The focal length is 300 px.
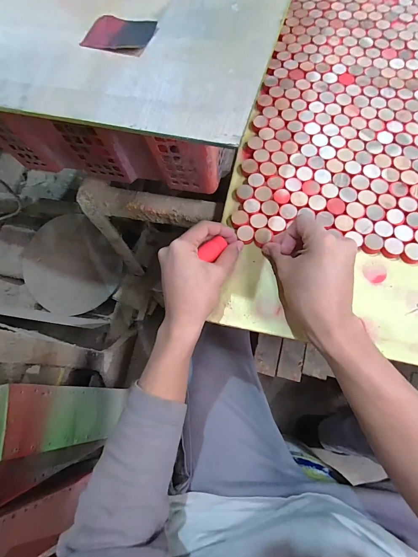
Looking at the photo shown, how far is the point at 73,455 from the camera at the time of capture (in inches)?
20.09

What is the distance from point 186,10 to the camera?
0.887 ft

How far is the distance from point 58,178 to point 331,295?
118.5 cm

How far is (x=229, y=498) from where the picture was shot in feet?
1.305

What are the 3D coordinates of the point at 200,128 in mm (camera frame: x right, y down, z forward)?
(-6, -110, 219)

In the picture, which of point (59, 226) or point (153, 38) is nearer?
point (153, 38)

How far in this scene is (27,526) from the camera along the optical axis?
0.447 m

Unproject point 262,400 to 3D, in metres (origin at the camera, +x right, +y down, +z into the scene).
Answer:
(0.086, 0.196, 0.482)

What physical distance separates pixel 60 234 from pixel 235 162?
0.751 metres

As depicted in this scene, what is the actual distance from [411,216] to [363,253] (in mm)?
73

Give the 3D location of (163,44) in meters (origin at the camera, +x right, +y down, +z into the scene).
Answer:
(-0.040, -0.203, 0.259)

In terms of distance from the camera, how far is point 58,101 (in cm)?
24.6

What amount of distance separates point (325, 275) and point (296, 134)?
23.9 cm

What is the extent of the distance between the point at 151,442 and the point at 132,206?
12.17 inches

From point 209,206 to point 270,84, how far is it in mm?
208

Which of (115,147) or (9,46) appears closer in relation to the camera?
(9,46)

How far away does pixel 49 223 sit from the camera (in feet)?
3.210

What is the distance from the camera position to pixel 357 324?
0.289 meters

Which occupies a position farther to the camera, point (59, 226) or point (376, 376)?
point (59, 226)

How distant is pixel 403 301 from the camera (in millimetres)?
339

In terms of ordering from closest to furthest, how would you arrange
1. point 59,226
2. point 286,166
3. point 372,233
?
point 372,233 < point 286,166 < point 59,226

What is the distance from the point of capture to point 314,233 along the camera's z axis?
0.277 metres

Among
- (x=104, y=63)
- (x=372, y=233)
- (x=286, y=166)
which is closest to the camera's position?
(x=104, y=63)
